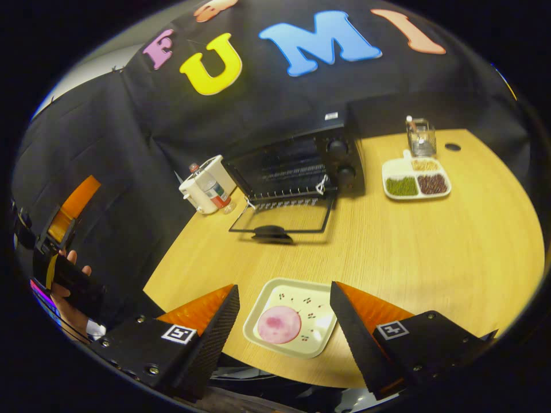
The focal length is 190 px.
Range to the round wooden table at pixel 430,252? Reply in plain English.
From the look of it, the round wooden table at pixel 430,252 is 207 millimetres from the camera.
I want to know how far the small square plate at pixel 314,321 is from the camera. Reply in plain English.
Seen from the camera, the small square plate at pixel 314,321 lies at a depth of 215 millimetres.
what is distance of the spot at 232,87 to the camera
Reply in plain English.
Along the camera's viewing axis, the spot at 232,87 is 598 millimetres out.
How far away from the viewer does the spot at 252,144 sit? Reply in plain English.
The depth at the spot at 252,144 is 438 millimetres.
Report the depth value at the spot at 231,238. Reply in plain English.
The spot at 231,238 has a depth from the camera of 498 millimetres.
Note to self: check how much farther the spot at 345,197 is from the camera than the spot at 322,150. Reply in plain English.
The range offset of the spot at 345,197 beyond the spot at 322,150 is 79 millimetres.
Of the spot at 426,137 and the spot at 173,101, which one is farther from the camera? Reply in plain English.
Looking at the spot at 173,101 and the spot at 426,137, the one further back is the spot at 173,101.
